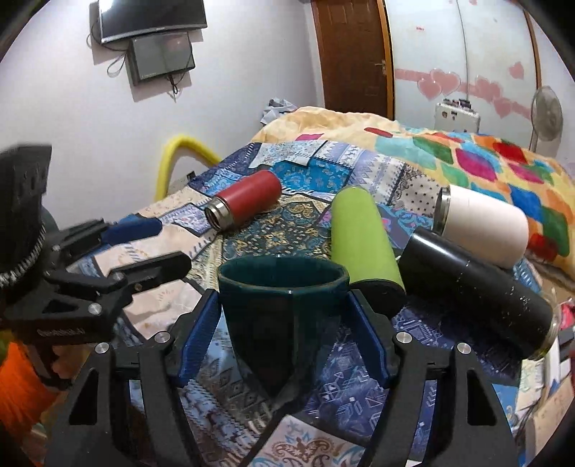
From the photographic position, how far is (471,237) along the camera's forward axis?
0.185 metres

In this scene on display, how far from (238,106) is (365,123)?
1.137m

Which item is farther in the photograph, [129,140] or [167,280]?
[129,140]

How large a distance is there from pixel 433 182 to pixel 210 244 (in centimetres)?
50.8

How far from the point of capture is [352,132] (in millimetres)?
594

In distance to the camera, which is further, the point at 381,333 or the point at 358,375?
the point at 358,375

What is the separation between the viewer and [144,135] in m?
0.980

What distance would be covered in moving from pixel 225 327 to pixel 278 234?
0.505 ft

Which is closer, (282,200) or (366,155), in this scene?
(282,200)

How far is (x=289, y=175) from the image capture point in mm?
583

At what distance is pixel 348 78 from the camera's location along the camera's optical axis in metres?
2.043

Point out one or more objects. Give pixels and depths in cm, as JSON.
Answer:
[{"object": "bed", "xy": [144, 313], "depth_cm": 21.5}, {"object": "dark green cup", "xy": [284, 298], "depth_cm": 8.7}]

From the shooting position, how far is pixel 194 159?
1320mm

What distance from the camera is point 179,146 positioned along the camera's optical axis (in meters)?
1.180

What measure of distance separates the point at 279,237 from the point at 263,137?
1.928 ft

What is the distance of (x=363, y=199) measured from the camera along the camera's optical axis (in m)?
0.246

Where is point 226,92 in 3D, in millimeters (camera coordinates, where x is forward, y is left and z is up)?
(1333, 395, 1067)

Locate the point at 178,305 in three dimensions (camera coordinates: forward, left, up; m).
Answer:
(0.225, 0.116, -0.076)
